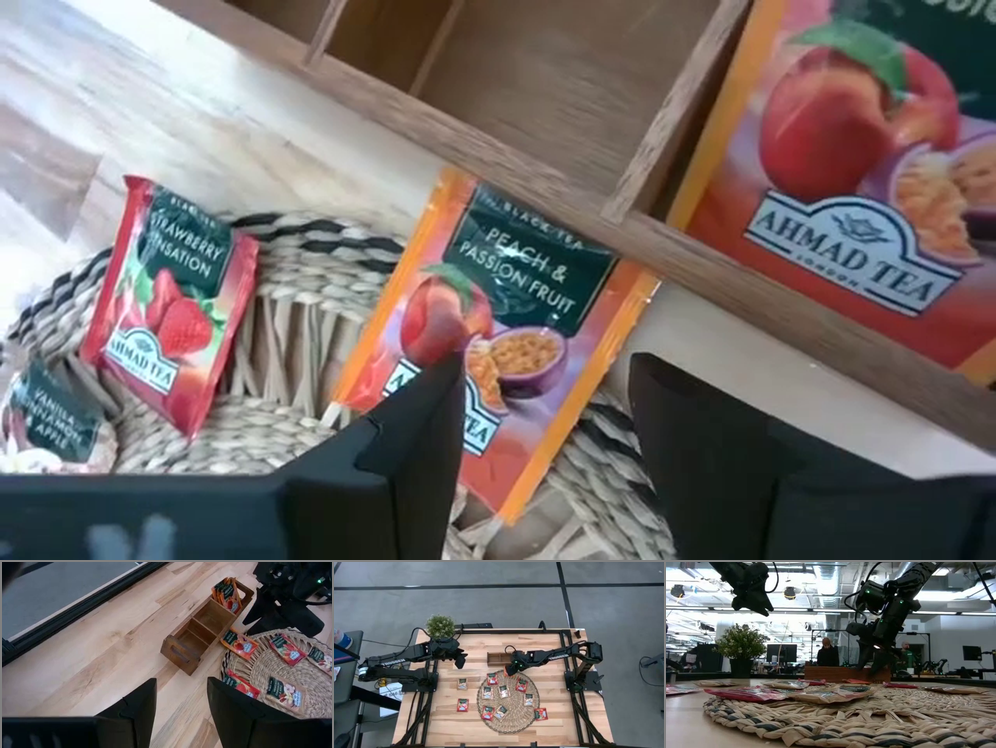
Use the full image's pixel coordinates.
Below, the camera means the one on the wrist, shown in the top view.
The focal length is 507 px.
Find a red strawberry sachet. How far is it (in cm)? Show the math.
Position in the image: (164, 295)
Edges: (132, 389), (199, 207)
Size in pixels = √((199 − 132)² + (389 − 207)²) = 194 px
Physical size ≈ 7.0 cm
Depth = focal length × physical size ÷ size in pixels = 507 × 7.0 ÷ 194 = 18.3 cm
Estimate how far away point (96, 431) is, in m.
0.19
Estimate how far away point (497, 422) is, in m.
0.14
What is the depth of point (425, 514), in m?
0.07
